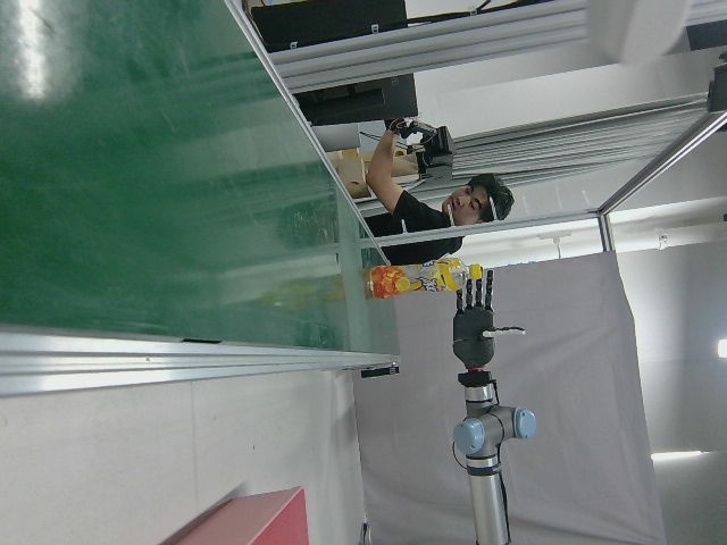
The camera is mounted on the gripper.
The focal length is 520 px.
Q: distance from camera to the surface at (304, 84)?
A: ~72 centimeters
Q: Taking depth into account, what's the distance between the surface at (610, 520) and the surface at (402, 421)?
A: ~70 centimeters
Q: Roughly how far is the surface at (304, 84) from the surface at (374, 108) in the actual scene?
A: ~65 centimeters
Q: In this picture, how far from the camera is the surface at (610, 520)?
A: ~162 centimeters
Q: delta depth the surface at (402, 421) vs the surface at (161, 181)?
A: ~152 centimeters
